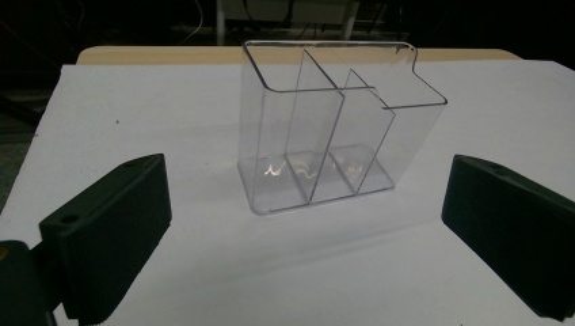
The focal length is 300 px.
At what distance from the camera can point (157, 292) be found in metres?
0.170

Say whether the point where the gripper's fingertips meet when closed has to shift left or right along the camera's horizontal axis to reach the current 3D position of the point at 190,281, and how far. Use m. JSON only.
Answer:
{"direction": "left", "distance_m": 0.069}

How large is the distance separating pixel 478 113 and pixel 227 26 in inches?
68.26

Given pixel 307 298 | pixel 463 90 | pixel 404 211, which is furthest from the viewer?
pixel 463 90

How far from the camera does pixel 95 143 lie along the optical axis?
0.247m

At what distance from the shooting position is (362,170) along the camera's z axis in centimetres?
22.4

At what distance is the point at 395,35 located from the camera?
2.051 metres

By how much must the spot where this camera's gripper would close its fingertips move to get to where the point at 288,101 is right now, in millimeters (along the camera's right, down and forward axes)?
(-10, -35, 48)

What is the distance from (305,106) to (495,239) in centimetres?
10.9

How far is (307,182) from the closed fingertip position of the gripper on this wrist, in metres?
0.103

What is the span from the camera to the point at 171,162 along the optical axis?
0.244 m

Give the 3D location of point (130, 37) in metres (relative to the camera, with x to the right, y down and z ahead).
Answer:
(-0.854, -0.685, 1.591)

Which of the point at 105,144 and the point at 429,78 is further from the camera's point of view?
the point at 429,78

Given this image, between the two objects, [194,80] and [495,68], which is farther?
[495,68]

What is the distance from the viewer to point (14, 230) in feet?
0.605

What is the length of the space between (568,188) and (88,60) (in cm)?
56.2

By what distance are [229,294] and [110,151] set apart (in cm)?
15.8

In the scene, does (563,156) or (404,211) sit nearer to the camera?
(404,211)

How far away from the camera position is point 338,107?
0.172 m

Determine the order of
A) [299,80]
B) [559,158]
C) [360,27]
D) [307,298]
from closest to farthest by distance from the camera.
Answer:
[307,298] < [299,80] < [559,158] < [360,27]

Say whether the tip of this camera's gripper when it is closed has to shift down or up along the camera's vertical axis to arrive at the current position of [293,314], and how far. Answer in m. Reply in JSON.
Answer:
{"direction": "down", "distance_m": 0.087}

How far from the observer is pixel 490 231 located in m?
0.086

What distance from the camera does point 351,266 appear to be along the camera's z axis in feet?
0.654

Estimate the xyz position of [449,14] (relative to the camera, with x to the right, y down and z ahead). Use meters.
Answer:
(0.669, -0.615, 1.207)

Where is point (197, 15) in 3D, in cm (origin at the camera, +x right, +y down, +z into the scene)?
(-52.3, -85.3, 169.3)

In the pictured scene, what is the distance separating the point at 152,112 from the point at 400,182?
24.4cm

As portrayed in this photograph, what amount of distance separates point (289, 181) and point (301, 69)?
0.264 feet
